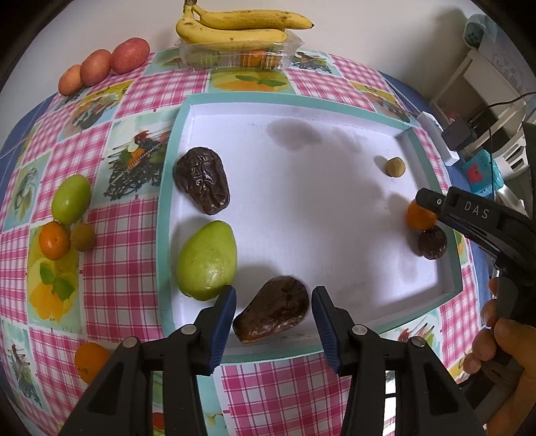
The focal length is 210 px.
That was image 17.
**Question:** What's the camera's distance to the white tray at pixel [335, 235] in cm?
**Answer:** It's about 17.1 cm away.

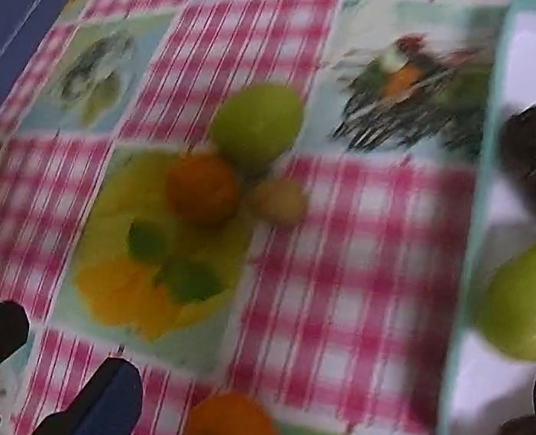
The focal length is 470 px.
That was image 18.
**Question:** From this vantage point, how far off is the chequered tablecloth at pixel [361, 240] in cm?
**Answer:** Somewhere near 21.1 cm.

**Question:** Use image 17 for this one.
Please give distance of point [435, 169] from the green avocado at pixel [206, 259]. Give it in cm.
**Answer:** ~34.8 cm

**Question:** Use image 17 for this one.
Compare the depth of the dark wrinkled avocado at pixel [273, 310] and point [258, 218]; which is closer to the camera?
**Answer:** the dark wrinkled avocado at pixel [273, 310]

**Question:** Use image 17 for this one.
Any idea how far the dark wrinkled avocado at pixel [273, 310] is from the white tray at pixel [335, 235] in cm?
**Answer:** Close to 9.2 cm.

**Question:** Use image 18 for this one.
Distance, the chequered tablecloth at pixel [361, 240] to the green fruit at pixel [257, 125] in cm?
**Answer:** Just about 7.2 cm.

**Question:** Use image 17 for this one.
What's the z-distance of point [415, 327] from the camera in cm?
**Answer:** I'd say 16.2 cm.

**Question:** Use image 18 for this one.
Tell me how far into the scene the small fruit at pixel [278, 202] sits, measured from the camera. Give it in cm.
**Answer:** Its depth is about 21.1 cm.

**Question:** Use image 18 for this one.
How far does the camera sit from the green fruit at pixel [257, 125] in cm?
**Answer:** Depth: 22.0 cm.

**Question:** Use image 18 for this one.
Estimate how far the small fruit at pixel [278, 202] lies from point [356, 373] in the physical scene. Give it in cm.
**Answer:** Roughly 8.3 cm.

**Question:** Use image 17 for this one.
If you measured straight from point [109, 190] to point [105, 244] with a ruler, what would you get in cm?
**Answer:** They're about 5.5 cm apart.

